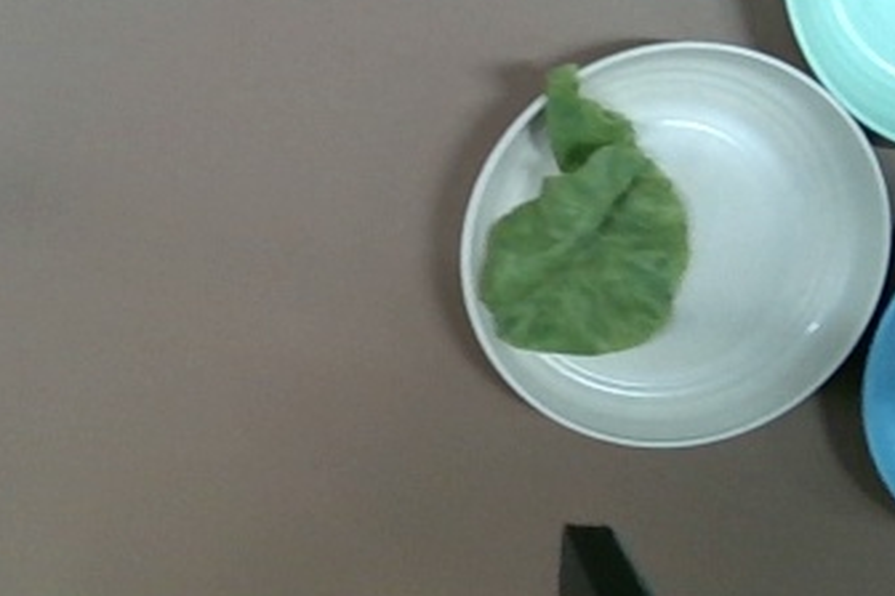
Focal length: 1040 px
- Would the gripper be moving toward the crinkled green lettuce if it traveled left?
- No
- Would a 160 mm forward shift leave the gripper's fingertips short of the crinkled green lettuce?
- Yes
